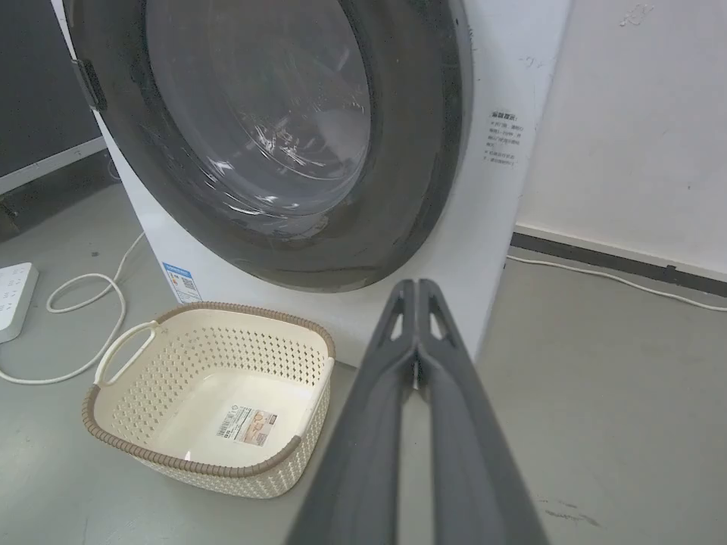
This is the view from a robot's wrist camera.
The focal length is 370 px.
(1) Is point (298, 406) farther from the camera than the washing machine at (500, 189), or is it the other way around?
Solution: point (298, 406)
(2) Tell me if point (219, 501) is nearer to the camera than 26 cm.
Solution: No
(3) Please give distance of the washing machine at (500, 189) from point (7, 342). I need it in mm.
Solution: 996
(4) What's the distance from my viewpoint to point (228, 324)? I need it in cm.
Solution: 65.3
